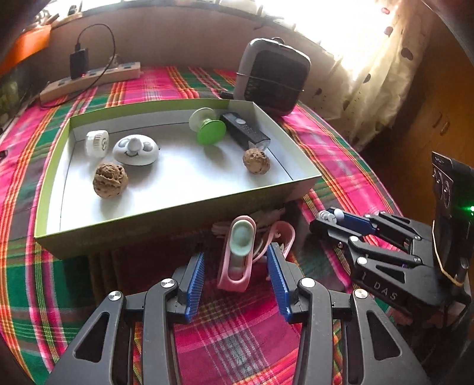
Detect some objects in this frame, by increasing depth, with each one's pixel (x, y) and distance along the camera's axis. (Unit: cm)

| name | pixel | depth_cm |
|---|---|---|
| white bottle cap | [97, 142] | 12.3 |
| green white box | [190, 186] | 15.5 |
| black rectangular device | [247, 137] | 19.1 |
| black portable fan heater | [272, 75] | 23.2 |

